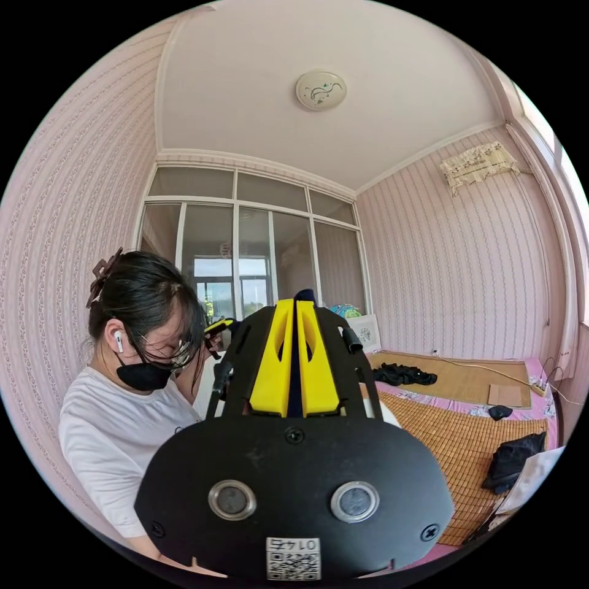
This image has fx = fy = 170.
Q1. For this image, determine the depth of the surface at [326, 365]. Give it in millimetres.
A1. It's 73mm away.

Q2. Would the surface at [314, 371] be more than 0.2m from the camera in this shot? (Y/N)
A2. N

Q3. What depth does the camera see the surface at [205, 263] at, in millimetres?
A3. 1655mm.

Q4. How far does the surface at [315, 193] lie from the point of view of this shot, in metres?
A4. The depth is 2.316m.

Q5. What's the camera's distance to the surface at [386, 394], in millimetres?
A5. Roughly 1230mm from the viewpoint.

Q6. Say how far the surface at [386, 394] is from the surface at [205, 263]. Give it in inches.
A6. Somewhere around 84.4in.

